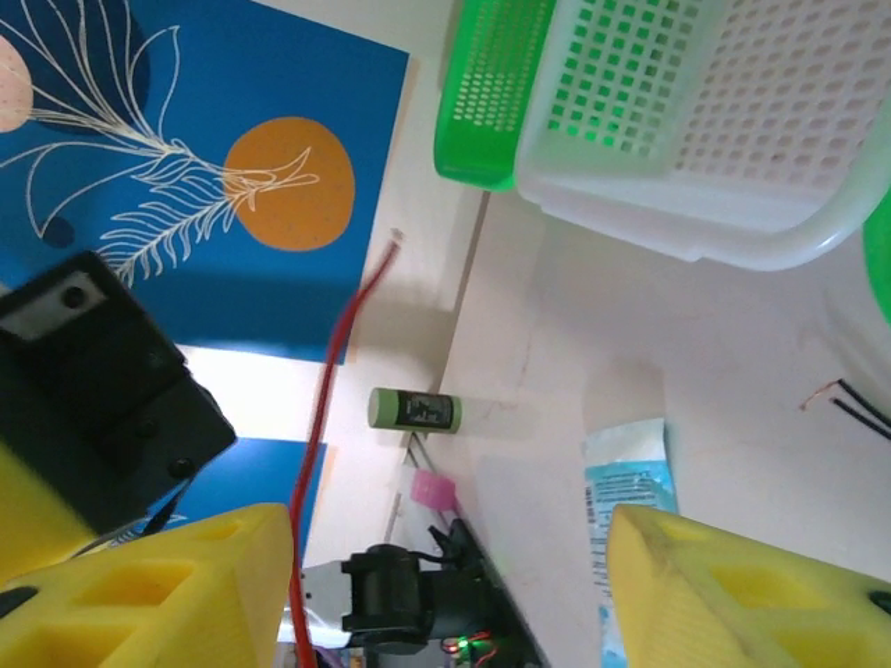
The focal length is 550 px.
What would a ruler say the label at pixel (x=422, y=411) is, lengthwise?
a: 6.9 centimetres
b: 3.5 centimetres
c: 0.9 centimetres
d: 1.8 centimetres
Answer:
a
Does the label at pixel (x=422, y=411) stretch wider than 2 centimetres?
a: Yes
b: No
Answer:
a
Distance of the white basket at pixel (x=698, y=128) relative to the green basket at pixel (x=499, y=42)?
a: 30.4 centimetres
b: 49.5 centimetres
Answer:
a
